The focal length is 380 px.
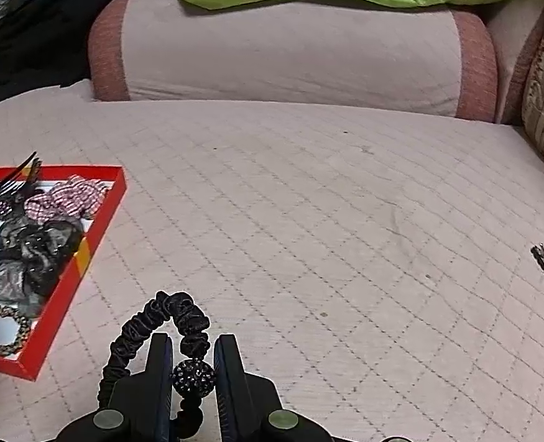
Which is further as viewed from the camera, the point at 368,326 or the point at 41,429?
the point at 368,326

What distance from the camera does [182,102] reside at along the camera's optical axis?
615 mm

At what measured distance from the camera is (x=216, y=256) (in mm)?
350

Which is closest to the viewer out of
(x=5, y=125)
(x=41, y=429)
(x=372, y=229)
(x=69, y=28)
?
(x=41, y=429)

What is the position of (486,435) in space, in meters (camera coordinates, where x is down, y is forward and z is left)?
(0.148, 0.215, -0.167)

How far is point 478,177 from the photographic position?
0.47 m

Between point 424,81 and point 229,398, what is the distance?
67.0 centimetres

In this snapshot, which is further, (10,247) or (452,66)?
(452,66)

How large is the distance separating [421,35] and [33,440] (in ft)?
2.50

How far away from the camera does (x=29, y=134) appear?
53.8 cm

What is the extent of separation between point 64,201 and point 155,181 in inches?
4.66

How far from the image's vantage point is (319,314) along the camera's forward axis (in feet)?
1.00

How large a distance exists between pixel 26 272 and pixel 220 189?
230mm

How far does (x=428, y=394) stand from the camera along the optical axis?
9.71 inches

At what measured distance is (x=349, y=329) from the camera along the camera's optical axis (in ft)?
0.97

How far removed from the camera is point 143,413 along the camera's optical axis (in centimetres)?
7.5

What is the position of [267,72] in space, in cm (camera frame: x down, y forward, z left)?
(-25.7, 62.9, -0.1)

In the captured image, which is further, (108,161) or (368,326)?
(108,161)

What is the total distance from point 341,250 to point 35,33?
2.482 ft

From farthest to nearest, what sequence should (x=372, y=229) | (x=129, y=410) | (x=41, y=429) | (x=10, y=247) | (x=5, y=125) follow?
1. (x=5, y=125)
2. (x=372, y=229)
3. (x=10, y=247)
4. (x=41, y=429)
5. (x=129, y=410)

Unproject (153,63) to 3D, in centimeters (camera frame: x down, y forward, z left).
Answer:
(-28.9, 62.8, 20.2)

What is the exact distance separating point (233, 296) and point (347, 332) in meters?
0.10

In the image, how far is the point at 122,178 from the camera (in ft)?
1.33
